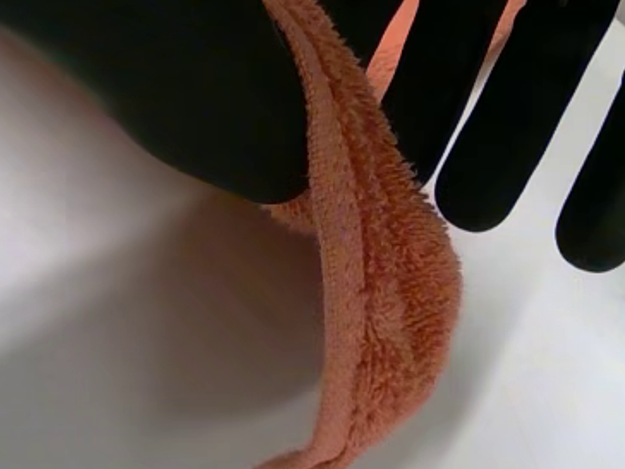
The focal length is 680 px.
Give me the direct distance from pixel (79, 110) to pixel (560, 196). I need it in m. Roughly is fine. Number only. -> 0.20
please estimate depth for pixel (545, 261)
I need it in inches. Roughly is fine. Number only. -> 10
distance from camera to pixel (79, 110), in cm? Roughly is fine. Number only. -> 19
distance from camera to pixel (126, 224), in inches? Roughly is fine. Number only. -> 7
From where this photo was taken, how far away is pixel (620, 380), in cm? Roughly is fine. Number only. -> 22
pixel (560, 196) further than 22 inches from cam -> no
